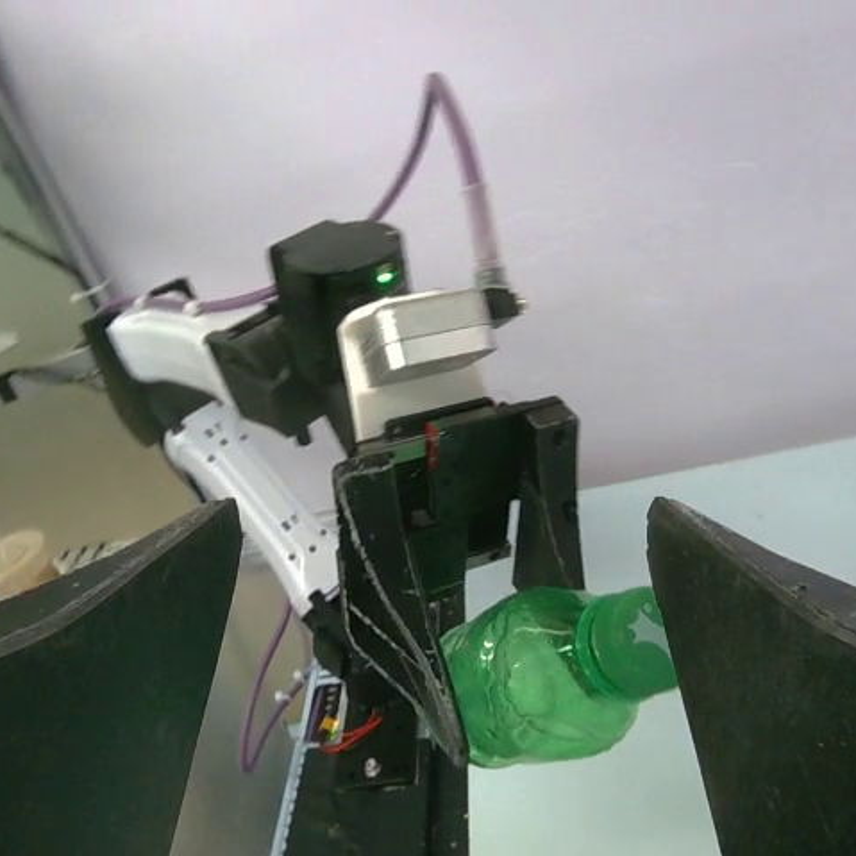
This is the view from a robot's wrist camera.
(1) If this photo were printed as a transparency, would the green cap at pixel (621,635) appear on the left or right when viewed face-down?
Solution: left
(2) Should a centred tool travel towards or away from the left side of the frame to grab the green cap at pixel (621,635)?
Solution: away from
